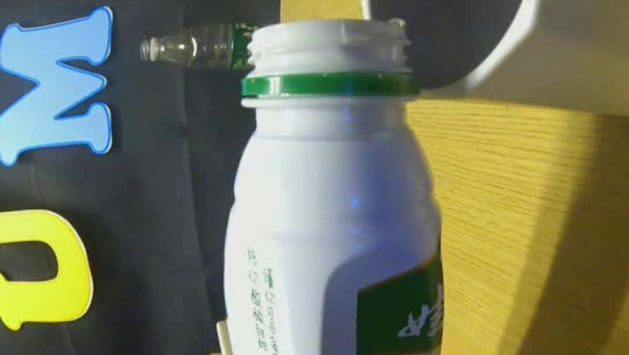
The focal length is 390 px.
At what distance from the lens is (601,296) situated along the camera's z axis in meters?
0.131

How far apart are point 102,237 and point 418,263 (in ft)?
2.691

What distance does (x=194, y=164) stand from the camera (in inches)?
31.09

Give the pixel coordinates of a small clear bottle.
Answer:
(191, 48)

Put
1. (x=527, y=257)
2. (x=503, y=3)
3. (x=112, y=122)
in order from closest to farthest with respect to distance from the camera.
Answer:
(x=503, y=3)
(x=527, y=257)
(x=112, y=122)

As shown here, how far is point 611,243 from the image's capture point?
13.0 cm

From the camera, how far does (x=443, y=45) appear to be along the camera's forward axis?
12.6 centimetres

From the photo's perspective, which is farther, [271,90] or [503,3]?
[503,3]

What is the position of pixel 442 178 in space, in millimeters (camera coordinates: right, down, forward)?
(85, 0, 250)

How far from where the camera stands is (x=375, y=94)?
0.250 ft

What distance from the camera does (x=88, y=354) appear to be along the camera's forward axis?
0.712 metres

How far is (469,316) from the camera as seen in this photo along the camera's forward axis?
0.217m

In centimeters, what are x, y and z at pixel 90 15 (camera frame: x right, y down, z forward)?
(-50.9, -42.5, 69.5)

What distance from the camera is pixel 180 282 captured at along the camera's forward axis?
787mm

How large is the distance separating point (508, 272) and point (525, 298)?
2.0 centimetres

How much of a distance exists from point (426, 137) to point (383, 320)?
0.212m

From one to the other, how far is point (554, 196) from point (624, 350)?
9.3 centimetres

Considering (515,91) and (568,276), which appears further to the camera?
(568,276)
